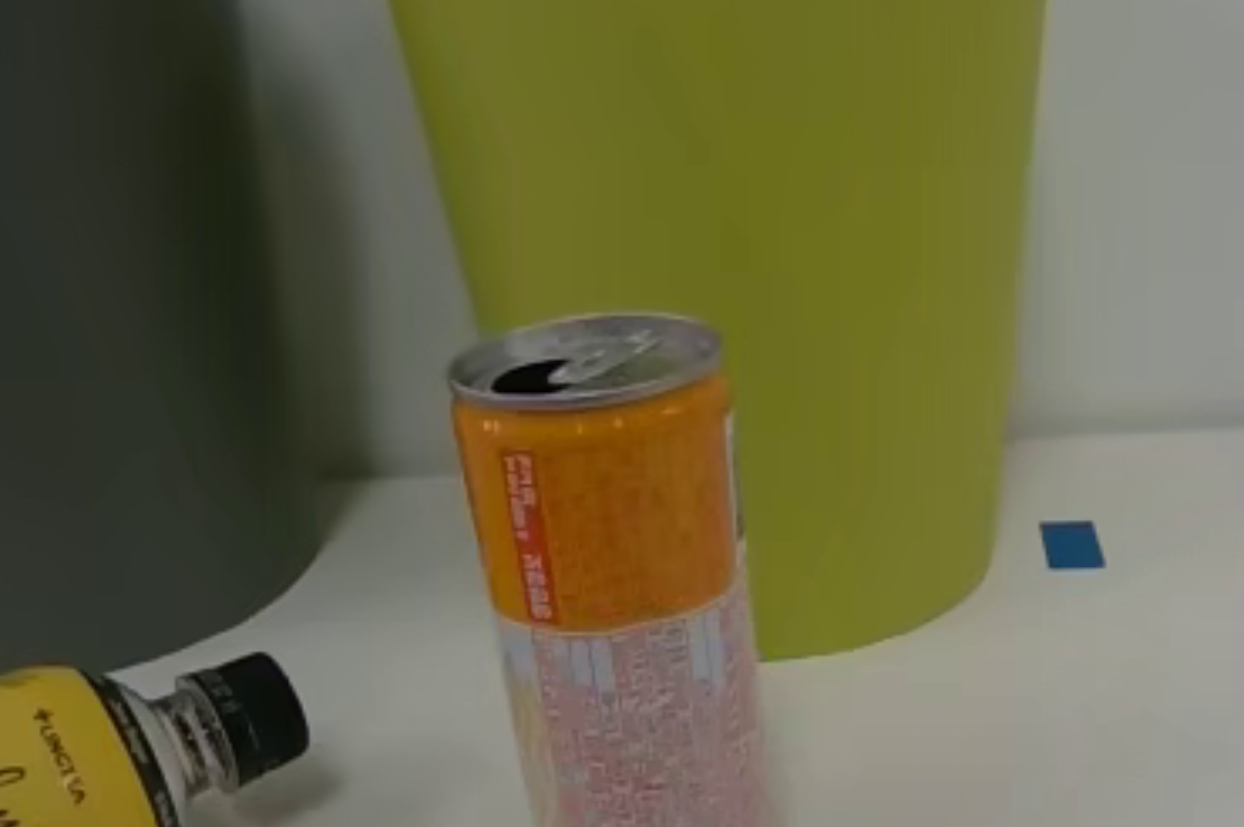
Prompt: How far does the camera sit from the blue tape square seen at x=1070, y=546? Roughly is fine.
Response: 46 cm

